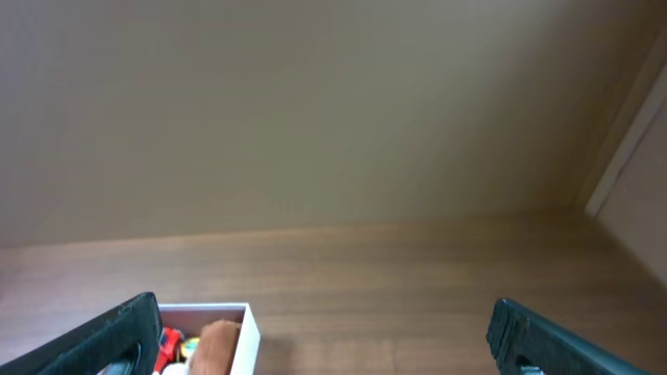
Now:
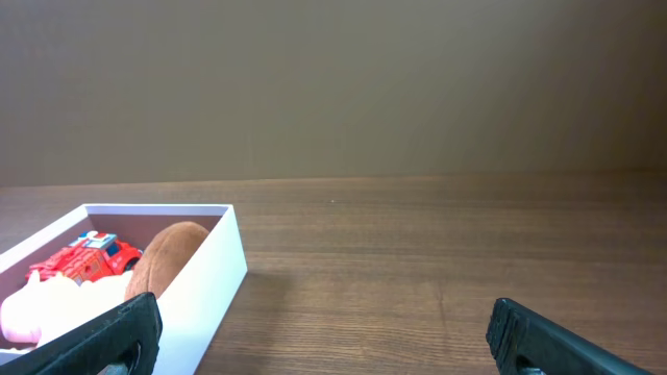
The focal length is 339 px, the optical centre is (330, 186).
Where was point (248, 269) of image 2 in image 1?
[261, 335]
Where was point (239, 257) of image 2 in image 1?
[255, 334]
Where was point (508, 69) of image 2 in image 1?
[449, 148]
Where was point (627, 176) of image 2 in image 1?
[539, 217]
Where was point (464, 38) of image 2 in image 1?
[414, 128]
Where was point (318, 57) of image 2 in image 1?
[296, 145]
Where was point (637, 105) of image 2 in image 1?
[545, 169]
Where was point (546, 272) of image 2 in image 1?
[467, 325]
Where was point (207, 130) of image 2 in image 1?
[204, 199]
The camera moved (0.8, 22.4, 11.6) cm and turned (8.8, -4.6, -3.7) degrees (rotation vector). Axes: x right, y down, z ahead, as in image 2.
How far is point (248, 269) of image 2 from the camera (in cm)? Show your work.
Same point in image 1: (261, 335)
Lens distortion: small
Corrected for the turn = (261, 335) rotated by (-8.8, 4.6, 3.7) degrees = (273, 395)
Shift in y = 395 - 269 = 126 px
Pixels from centre = 395 - 186 = 209 px
Depth = (focal length * move down - pixels from centre * move ahead) / shift = (339 * 22.4 - 209 * 11.6) / 126 = (7593.6 - 2424.4) / 126 = 5169.2 / 126 = 41.0 cm
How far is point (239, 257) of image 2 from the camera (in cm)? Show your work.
Same point in image 1: (255, 334)
Lens distortion: small
Corrected for the turn = (255, 334) rotated by (-8.8, 4.6, 3.7) degrees = (266, 393)
Shift in y = 393 - 257 = 136 px
Pixels from centre = 393 - 186 = 207 px
Depth = (focal length * move down - pixels from centre * move ahead) / shift = (339 * 22.4 - 207 * 11.6) / 136 = (7593.6 - 2401.2) / 136 = 5192.4 / 136 = 38.2 cm
